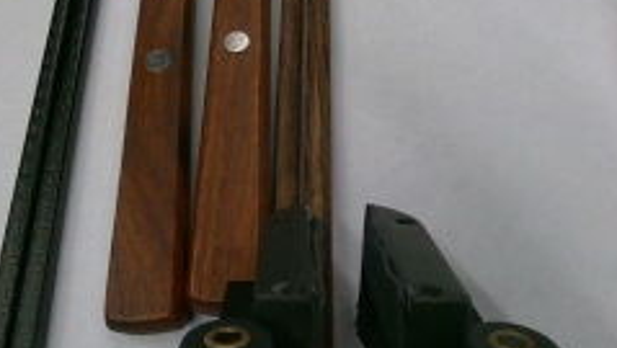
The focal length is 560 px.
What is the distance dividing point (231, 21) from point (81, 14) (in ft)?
0.14

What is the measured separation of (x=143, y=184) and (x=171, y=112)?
0.02 meters

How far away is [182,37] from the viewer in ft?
0.44

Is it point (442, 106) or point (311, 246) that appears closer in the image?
point (311, 246)

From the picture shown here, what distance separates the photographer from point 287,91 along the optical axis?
13.2cm

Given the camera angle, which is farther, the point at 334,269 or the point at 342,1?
the point at 342,1

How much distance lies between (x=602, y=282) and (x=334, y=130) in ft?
0.21

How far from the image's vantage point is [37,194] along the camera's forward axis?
12.5 cm

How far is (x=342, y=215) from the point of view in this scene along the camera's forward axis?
124 millimetres

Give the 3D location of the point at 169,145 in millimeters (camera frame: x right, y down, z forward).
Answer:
(-30, -6, 121)

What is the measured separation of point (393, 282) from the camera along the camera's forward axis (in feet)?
0.25

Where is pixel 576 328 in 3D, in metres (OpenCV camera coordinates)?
(0.054, 0.031, 0.113)

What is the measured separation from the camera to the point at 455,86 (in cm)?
13.6

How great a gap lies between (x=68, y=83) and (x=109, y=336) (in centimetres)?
6.3

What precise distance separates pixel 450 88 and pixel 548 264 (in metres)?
0.05

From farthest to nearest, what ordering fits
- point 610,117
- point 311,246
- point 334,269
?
point 610,117
point 334,269
point 311,246

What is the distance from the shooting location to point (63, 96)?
5.32 inches

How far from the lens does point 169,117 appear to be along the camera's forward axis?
0.12 m

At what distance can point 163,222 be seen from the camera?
0.372ft

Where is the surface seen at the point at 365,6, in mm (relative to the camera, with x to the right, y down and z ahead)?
(14, -43, 147)

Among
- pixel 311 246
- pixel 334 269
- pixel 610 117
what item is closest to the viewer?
pixel 311 246

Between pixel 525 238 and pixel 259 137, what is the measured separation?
0.06m

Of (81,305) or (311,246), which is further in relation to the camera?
(81,305)
